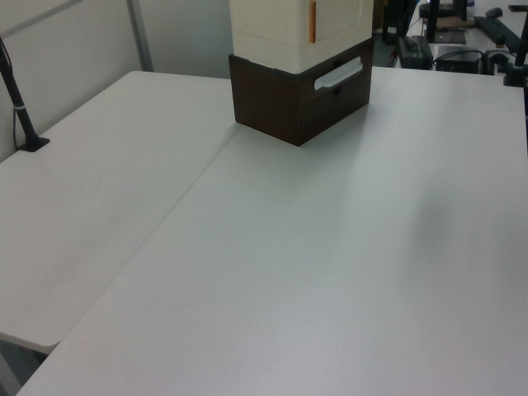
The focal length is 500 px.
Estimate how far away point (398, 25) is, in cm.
97.0
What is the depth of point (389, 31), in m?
0.993
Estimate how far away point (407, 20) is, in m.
1.058
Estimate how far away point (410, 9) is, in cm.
103.5
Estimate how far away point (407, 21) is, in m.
1.059
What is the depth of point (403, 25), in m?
1.067
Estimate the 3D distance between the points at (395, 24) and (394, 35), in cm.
3.1
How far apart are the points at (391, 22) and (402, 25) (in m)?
0.117
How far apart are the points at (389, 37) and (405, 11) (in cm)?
5.5
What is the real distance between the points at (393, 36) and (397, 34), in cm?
1.0
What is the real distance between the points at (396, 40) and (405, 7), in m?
0.063
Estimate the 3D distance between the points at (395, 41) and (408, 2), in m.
0.076
